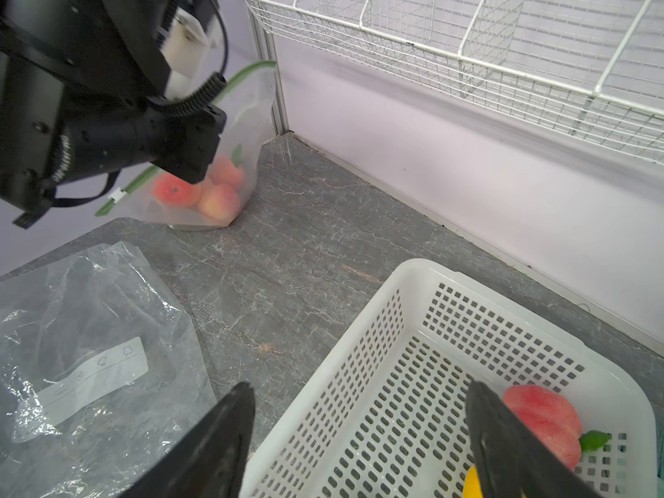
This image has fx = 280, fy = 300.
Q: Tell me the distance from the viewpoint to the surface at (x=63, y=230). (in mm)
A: 557 millimetres
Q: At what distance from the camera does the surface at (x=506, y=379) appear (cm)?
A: 32.9 centimetres
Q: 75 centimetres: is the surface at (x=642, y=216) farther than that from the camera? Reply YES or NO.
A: NO
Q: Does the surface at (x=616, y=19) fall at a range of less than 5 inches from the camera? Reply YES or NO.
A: NO
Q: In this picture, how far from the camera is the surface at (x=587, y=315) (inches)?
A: 15.7 inches
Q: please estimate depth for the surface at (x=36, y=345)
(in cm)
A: 42.9 centimetres
